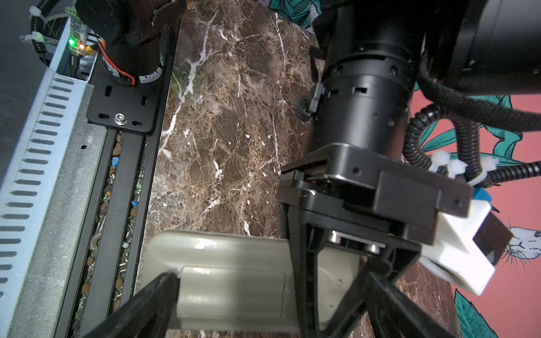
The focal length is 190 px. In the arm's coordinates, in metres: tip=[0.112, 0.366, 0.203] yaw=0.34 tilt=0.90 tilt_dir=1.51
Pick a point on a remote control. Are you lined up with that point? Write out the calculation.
Remote control: pixel (219, 254)
Where the gripper would land if lowered vertically: (257, 280)
Error right in the picture ≈ -0.021 m
Error up in the picture ≈ 0.013 m
Picture right, in the arm's axes = (cos(yaw), sin(yaw)) = (cos(0.34), sin(0.34)) = (0.943, 0.333)
Picture up, in the arm's axes = (-sin(yaw), cos(yaw)) = (-0.333, 0.943)
Move = error right × picture right + error up × picture up = -0.021 × (0.943, 0.333) + 0.013 × (-0.333, 0.943) = (-0.024, 0.005) m
New position = tip + move = (0.112, 0.366) + (-0.024, 0.005) = (0.088, 0.371) m
Distance to move = √((-0.024)² + 0.005²) = 0.025 m
Lined up (within 0.02 m)? 0.025 ≥ 0.02, so no
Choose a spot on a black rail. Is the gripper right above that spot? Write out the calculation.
Black rail: pixel (117, 205)
Where the gripper would land if lowered vertically: (257, 280)
Error right in the picture ≈ -0.108 m
Error up in the picture ≈ 0.061 m
Picture right, in the arm's axes = (cos(yaw), sin(yaw)) = (cos(0.34), sin(0.34)) = (0.943, 0.333)
Picture up, in the arm's axes = (-sin(yaw), cos(yaw)) = (-0.333, 0.943)
Move = error right × picture right + error up × picture up = -0.108 × (0.943, 0.333) + 0.061 × (-0.333, 0.943) = (-0.122, 0.022) m
New position = tip + move = (0.112, 0.366) + (-0.122, 0.022) = (-0.010, 0.388) m
Distance to move = √((-0.122)² + 0.022²) = 0.124 m
Lined up (within 0.02 m)? 0.124 ≥ 0.02, so no
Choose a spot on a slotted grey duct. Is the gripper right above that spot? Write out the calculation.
Slotted grey duct: pixel (44, 175)
Where the gripper would land if lowered vertically: (257, 280)
Error right in the picture ≈ -0.177 m
Error up in the picture ≈ 0.086 m
Picture right, in the arm's axes = (cos(yaw), sin(yaw)) = (cos(0.34), sin(0.34)) = (0.943, 0.333)
Picture up, in the arm's axes = (-sin(yaw), cos(yaw)) = (-0.333, 0.943)
Move = error right × picture right + error up × picture up = -0.177 × (0.943, 0.333) + 0.086 × (-0.333, 0.943) = (-0.196, 0.022) m
New position = tip + move = (0.112, 0.366) + (-0.196, 0.022) = (-0.084, 0.388) m
Distance to move = √((-0.196)² + 0.022²) = 0.197 m
Lined up (within 0.02 m)? 0.197 ≥ 0.02, so no
